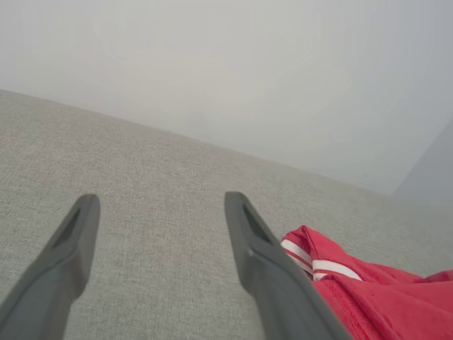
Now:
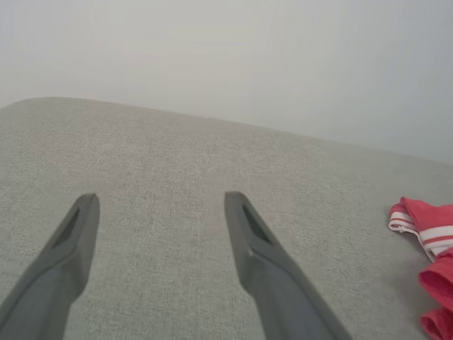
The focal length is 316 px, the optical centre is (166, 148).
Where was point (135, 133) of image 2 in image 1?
[65, 137]
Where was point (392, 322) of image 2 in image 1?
out of view
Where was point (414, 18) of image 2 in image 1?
[340, 51]
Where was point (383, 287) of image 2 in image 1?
hidden
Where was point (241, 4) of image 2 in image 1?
[188, 15]
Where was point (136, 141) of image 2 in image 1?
[65, 146]
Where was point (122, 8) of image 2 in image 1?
[65, 0]
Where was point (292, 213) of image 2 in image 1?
[221, 232]
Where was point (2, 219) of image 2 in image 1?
out of view
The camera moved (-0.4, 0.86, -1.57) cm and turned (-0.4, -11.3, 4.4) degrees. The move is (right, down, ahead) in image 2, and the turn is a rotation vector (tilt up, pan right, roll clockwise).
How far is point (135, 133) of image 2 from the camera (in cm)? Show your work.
In image 1: (65, 137)
Lens distortion: small
Without the rotation = (65, 137) rotated by (0.4, 11.3, -4.4) degrees = (130, 140)
Parallax in y = 140 - 133 = 7 px, too small to triangulate
Depth by eye ≈ 37.7 cm
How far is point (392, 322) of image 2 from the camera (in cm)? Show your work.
In image 1: out of view, so can't triangulate
Depth by eye ≈ 20.4 cm
